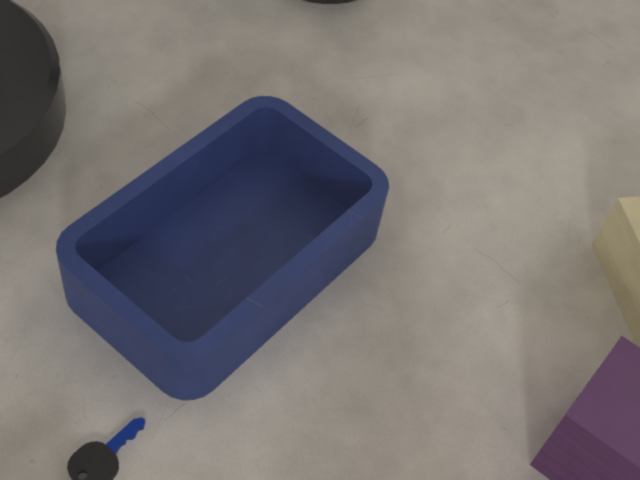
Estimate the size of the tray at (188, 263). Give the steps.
Real span ~ 14.3 cm
Opposite edges: (105, 340), (331, 133)
Span in pixels = sqrt((331 - 105)**2 + (340 - 133)**2) = 306 px
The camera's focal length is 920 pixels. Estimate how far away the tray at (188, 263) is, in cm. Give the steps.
Distance from the camera = focal length * real span / span in pixels = 920 * 14.3 / 306 = 43.0 cm
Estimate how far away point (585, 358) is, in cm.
42.1
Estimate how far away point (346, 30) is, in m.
0.539
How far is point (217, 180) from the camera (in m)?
0.457
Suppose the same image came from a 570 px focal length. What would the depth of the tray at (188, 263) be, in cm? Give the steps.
Distance from the camera = focal length * real span / span in pixels = 570 * 14.3 / 306 = 26.6 cm
